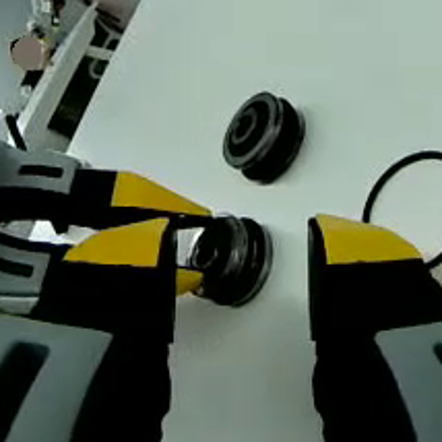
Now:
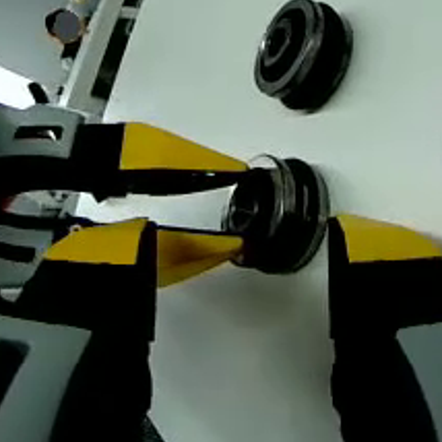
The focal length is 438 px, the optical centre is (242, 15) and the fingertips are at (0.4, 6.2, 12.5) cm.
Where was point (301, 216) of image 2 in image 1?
[250, 263]
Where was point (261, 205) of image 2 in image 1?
[219, 251]
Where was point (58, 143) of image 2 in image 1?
[59, 181]
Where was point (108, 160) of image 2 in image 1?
[101, 198]
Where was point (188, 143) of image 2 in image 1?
[167, 191]
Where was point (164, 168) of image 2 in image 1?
[146, 208]
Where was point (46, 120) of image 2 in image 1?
[48, 162]
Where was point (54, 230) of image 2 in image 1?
[51, 252]
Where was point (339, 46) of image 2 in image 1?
[294, 135]
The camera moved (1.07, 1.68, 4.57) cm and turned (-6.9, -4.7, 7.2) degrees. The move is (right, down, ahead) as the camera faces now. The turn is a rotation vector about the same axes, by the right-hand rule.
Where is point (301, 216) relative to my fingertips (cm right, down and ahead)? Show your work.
Same point in image 1: (250, 263)
Lens distortion: too large to triangulate
Estimated depth: about 12.7 cm
Right of the camera: about 1.9 cm
Down from the camera: about 6.3 cm
Offset = (right, down, depth) - fingertips = (1.9, 6.3, 12.7) - (0.4, 6.2, 12.5) = (1.5, 0.1, 0.2) cm
Would the fingertips close on that exact spot? yes
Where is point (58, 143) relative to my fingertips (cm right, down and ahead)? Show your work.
Same point in image 1: (59, 181)
Lens distortion: large, but it has little effect on this depth
With the camera's turn undone = (59, 181) rotated by (6.9, 4.7, -7.2) degrees = (123, 137)
Parallax in x = 123 - 58 = 65 px
Pixels from centre = 123 - 242 = -119 px
Depth = (focal length * move right - pixels from centre * move ahead) / parallax = (438 * 1.07 - (-119) * 4.57) / 65 = (468.66 - (-543.83)) / 65 = 1012.49 / 65 = 15.6 cm
Right of the camera: about -7.1 cm
Down from the camera: about 5.0 cm
Offset = (right, down, depth) - fingertips = (-7.1, 5.0, 15.6) - (0.4, 6.2, 12.5) = (-7.5, -1.2, 3.1) cm
Would the fingertips close on that exact spot? no
